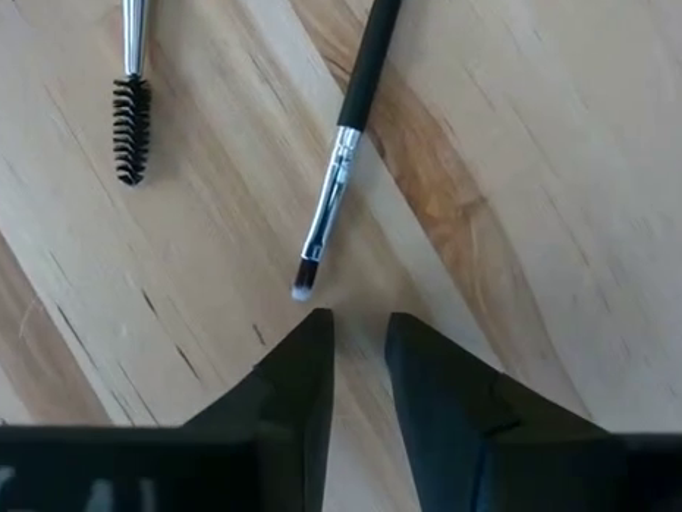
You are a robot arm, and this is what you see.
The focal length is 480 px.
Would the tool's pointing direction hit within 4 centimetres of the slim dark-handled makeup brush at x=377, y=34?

No.

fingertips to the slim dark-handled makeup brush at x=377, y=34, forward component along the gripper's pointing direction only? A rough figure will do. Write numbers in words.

One centimetre.

